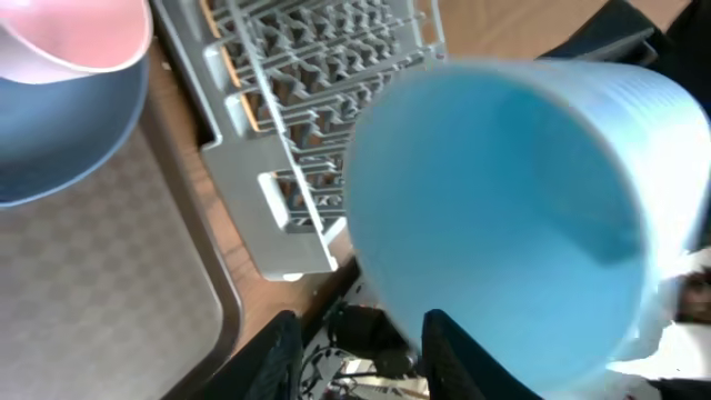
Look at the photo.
### What about the pink cup, within 110 mm of the jaw tips?
no

